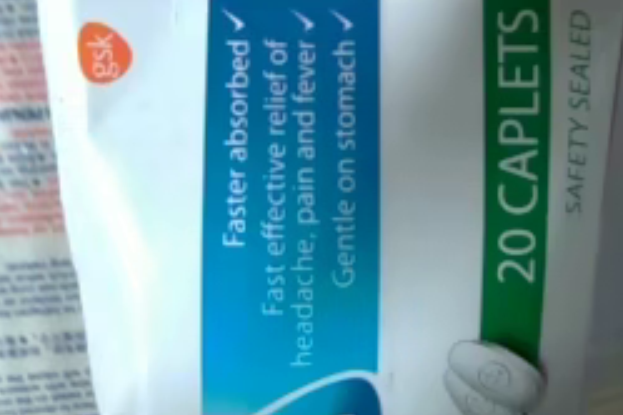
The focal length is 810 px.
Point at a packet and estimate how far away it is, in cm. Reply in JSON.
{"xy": [334, 141], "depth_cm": 6.9}
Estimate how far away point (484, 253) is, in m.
0.071
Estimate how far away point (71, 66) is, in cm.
7.0
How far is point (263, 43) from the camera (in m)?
0.069
